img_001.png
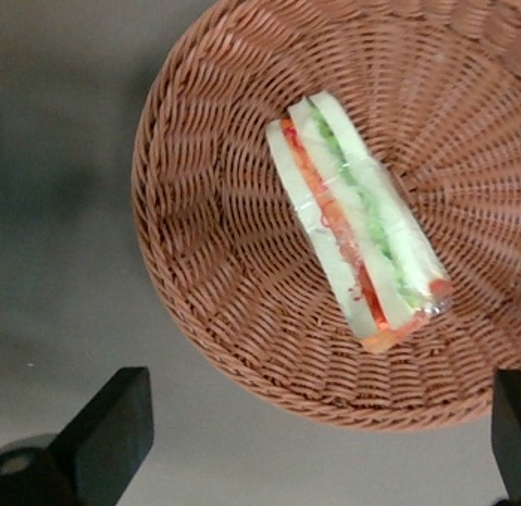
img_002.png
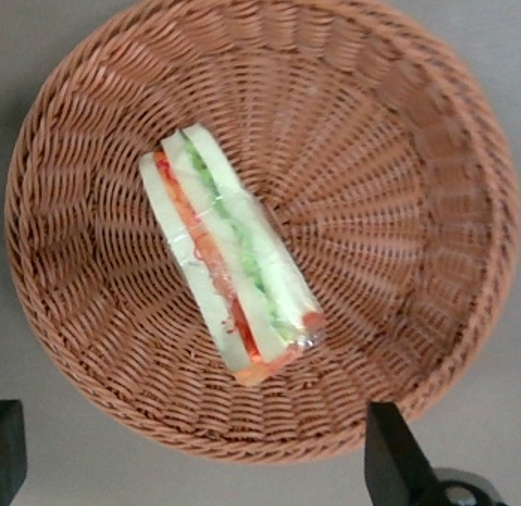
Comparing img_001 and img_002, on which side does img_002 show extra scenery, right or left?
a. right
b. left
a. right

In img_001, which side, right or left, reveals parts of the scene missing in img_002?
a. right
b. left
b. left

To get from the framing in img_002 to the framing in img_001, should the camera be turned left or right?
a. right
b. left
b. left

